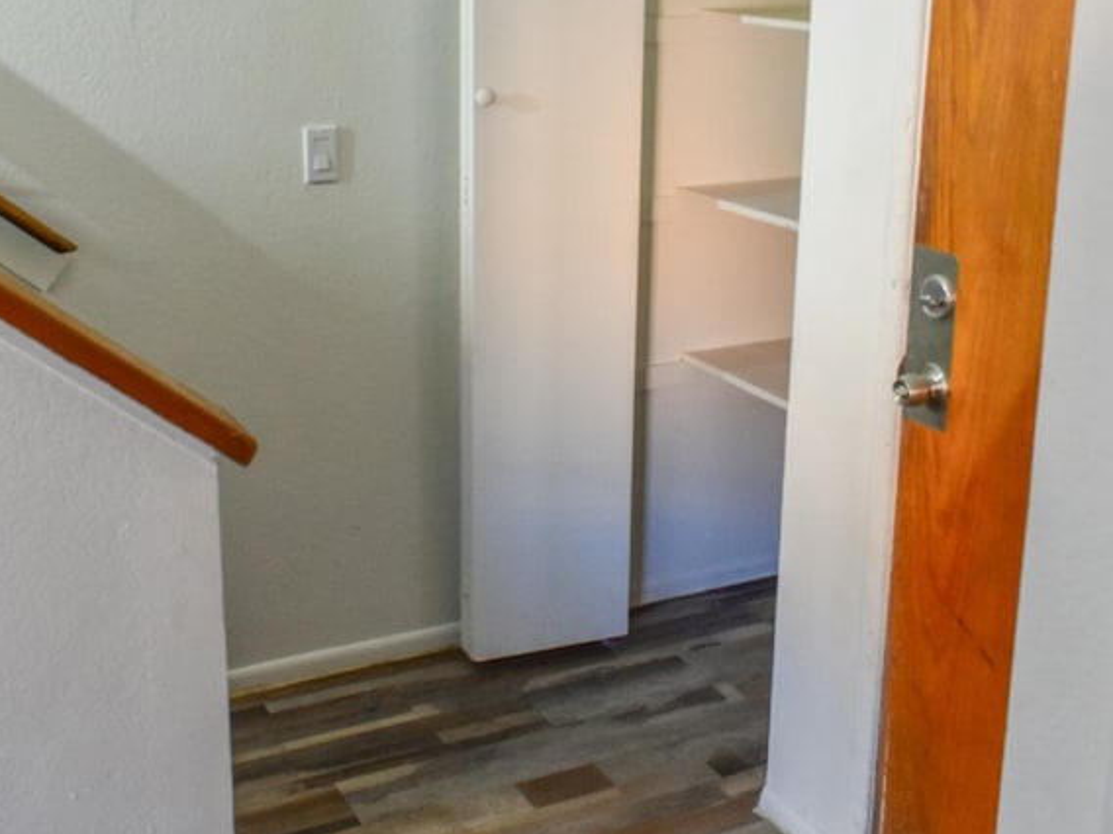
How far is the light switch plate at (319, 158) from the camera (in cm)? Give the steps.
Edge pixels: (319, 123), (321, 186)
Physical span ~ 12.2 cm
Span in the image = sqrt((321 - 319)**2 + (186 - 123)**2) = 63 px
Focal length ~ 1420 px
Depth = focal length * physical span / span in the image = 1420 * 12.2 / 63 = 275.0 cm
